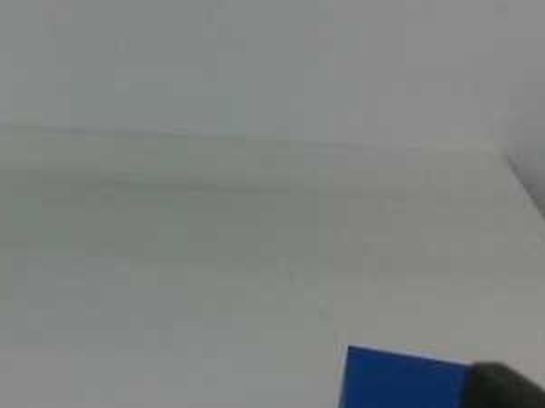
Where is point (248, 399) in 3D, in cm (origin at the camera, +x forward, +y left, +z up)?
(38.0, 1.1, -9.0)

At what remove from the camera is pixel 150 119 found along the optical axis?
0.638 metres

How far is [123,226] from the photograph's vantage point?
514 mm

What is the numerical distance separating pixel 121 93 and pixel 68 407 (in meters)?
0.321

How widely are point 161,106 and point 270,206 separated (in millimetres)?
138

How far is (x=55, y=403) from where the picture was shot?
36.1cm

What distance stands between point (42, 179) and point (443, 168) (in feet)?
0.967

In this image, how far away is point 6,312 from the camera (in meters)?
0.417

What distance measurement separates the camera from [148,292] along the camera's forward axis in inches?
17.73

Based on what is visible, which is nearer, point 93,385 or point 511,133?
point 93,385

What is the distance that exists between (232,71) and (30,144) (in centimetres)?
16.4

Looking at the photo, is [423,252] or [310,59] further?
[310,59]

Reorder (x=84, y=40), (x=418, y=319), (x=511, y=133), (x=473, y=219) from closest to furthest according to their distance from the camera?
(x=418, y=319)
(x=473, y=219)
(x=84, y=40)
(x=511, y=133)

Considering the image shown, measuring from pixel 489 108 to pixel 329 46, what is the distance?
129mm

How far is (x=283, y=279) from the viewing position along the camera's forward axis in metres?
0.477

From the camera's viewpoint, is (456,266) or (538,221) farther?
(538,221)

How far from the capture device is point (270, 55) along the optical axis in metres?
0.619

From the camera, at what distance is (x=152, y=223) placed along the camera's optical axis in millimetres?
520

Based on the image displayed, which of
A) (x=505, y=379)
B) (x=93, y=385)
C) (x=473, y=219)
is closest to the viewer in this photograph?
(x=505, y=379)

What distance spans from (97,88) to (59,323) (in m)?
0.260

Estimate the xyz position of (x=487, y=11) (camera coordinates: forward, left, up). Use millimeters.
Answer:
(612, -149, 135)

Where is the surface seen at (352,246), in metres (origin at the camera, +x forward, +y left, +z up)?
(0.518, -0.048, -0.026)

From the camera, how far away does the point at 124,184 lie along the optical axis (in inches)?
22.23
